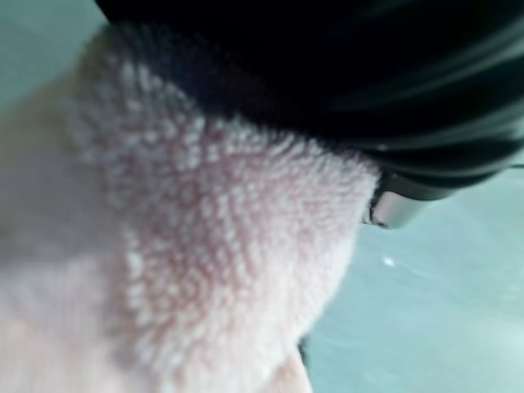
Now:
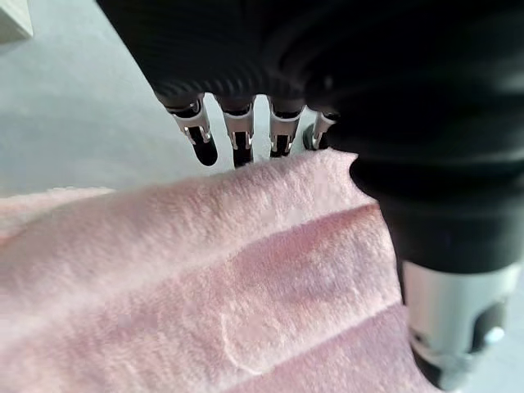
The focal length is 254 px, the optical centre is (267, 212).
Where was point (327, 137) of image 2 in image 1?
on the gripper
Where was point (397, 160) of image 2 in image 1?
on the gripper
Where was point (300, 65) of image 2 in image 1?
on the gripper
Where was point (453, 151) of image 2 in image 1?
on the gripper
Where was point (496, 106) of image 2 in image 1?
on the gripper
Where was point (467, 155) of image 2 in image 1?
on the gripper
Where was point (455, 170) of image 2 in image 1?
on the gripper
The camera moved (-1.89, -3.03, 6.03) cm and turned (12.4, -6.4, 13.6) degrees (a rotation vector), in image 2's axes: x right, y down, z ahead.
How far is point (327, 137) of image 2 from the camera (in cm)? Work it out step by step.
In image 1: it moves with the camera, so can't triangulate
Estimated depth ≈ 7.3 cm
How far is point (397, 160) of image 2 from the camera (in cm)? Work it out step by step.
In image 1: it moves with the camera, so can't triangulate
Estimated depth ≈ 5.3 cm
